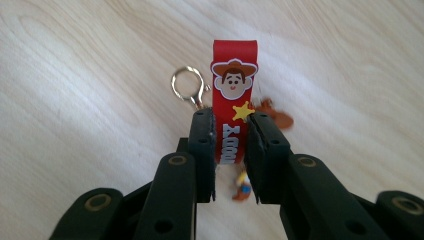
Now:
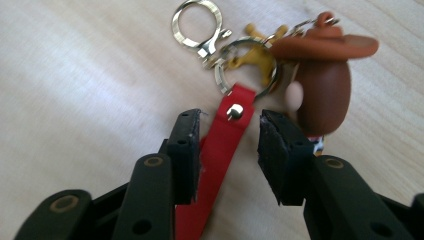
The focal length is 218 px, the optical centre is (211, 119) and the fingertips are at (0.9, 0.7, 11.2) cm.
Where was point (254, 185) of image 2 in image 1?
[221, 208]
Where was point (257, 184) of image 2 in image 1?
[224, 207]
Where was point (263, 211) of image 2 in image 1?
[226, 227]
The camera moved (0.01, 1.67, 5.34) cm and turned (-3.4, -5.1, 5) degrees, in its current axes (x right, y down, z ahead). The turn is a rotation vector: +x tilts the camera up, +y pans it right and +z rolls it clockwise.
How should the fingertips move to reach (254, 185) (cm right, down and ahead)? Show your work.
In image 1: (221, 208)
Lens distortion: small
Without the rotation = (221, 208) rotated by (3.4, 5.1, -5) degrees = (247, 192)
Parallax in x = 247 - 254 = -7 px, too small to triangulate
Depth by eye ≈ 11.9 cm
Right of the camera = (x - centre x) * depth / focal length = (254 - 211) * 11.9 / 218 = 2.3 cm
Down from the camera = (y - centre y) * depth / focal length = (185 - 119) * 11.9 / 218 = 3.6 cm
From the fingertips = (right, down, depth) - fingertips = (2.3, 3.6, 11.9) - (0.9, 0.7, 11.2) = (1.4, 2.9, 0.7) cm
Is that point where the fingertips would close? no
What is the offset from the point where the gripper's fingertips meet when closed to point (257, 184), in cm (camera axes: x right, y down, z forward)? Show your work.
In image 1: (224, 207)
Lens distortion: small
Without the rotation = (224, 207) rotated by (3.4, 5.1, -5) degrees = (250, 191)
Parallax in x = 250 - 257 = -7 px, too small to triangulate
Depth by eye ≈ 12.0 cm
Right of the camera = (x - centre x) * depth / focal length = (257 - 211) * 12.0 / 218 = 2.5 cm
Down from the camera = (y - centre y) * depth / focal length = (184 - 119) * 12.0 / 218 = 3.6 cm
From the fingertips = (right, down, depth) - fingertips = (2.5, 3.6, 12.0) - (0.9, 0.7, 11.2) = (1.6, 2.9, 0.8) cm
Is that point where the fingertips would close? no
